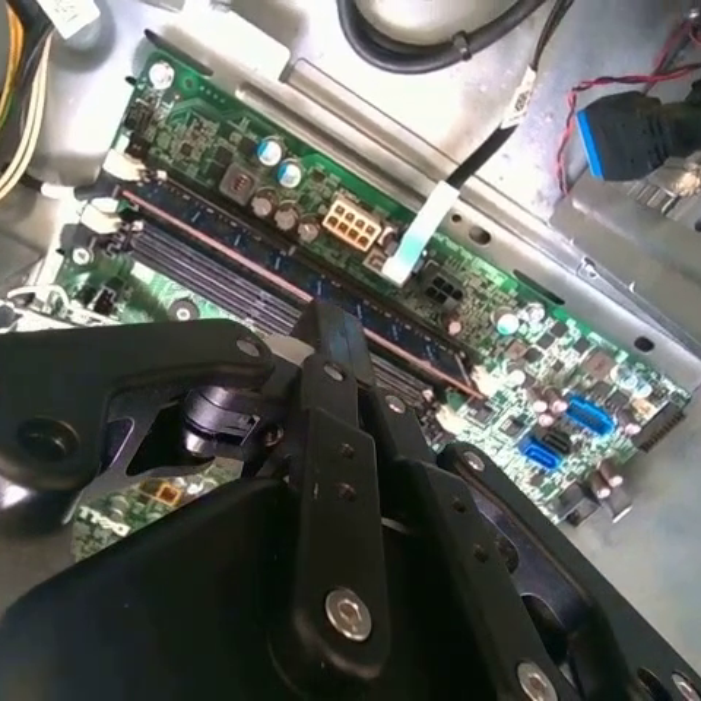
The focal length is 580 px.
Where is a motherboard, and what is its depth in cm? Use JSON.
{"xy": [243, 225], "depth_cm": 19.8}
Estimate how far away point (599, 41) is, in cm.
18.8
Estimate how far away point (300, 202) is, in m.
0.20
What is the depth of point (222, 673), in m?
0.06
